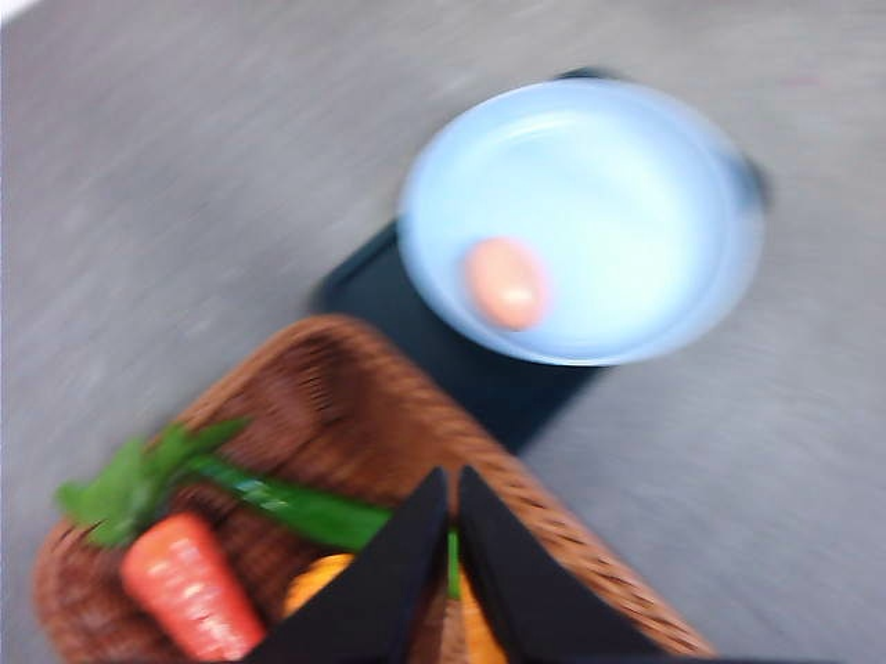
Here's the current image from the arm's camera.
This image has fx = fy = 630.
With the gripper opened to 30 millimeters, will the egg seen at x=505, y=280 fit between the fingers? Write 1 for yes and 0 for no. 0
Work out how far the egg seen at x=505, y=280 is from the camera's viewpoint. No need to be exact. 36 centimeters.
